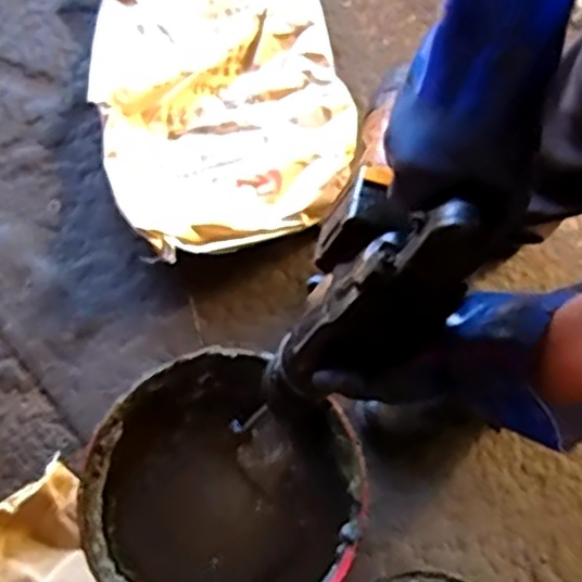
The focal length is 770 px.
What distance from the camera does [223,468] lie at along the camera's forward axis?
2.942ft

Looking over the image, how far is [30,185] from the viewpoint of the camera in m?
1.307

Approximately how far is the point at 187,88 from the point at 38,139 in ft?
0.905

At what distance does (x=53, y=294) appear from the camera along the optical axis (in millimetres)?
1254

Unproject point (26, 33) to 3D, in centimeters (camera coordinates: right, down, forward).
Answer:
(-48.8, -47.7, 137.2)

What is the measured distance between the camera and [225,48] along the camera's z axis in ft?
4.532

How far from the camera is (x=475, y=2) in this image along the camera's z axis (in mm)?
395

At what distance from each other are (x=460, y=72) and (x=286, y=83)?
981 millimetres

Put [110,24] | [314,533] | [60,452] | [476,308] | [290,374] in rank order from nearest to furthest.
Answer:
1. [476,308]
2. [290,374]
3. [314,533]
4. [60,452]
5. [110,24]

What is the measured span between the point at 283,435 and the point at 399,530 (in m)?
0.399

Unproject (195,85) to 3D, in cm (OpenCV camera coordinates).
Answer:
(-17.2, -37.4, 135.8)

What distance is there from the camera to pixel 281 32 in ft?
4.572

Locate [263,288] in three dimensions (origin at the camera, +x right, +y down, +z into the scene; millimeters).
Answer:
(-47, -8, 1288)

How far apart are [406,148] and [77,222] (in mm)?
948

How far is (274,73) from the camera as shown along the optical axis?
53.88 inches

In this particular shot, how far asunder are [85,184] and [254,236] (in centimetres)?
32.1

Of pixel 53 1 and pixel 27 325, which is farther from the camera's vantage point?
pixel 53 1

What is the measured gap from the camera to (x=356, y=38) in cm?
146.1

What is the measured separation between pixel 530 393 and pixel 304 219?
0.778 m

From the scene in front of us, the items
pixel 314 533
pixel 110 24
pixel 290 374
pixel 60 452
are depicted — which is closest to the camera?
pixel 290 374

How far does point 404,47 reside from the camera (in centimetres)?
144.9

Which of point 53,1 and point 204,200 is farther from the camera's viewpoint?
point 53,1
